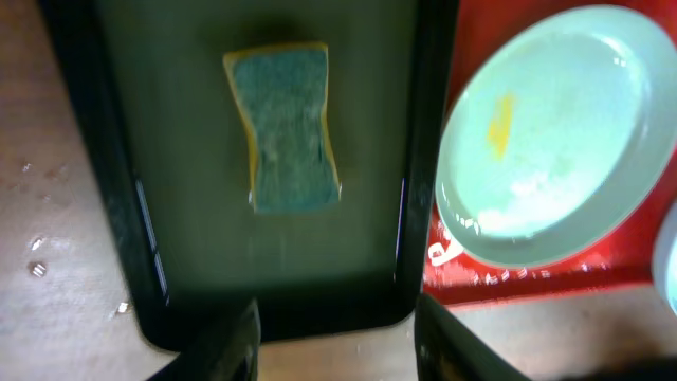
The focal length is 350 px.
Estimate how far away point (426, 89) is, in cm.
20.8
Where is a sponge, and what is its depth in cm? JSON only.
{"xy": [276, 73], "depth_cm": 18.0}
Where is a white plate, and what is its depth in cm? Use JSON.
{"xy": [561, 137], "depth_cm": 25.5}
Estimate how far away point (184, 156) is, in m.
0.213
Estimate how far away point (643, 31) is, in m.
0.217
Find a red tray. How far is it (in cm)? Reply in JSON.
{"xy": [611, 265], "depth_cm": 32.5}
